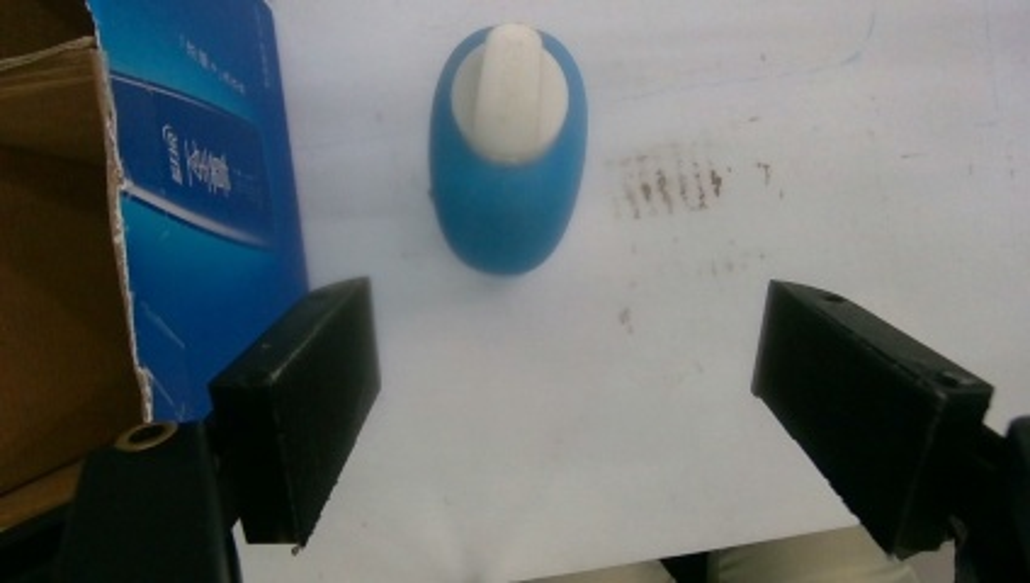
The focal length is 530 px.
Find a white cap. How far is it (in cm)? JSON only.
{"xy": [508, 91], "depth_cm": 14.0}
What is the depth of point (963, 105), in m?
0.34
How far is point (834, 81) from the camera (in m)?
0.34
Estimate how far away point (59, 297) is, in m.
0.25
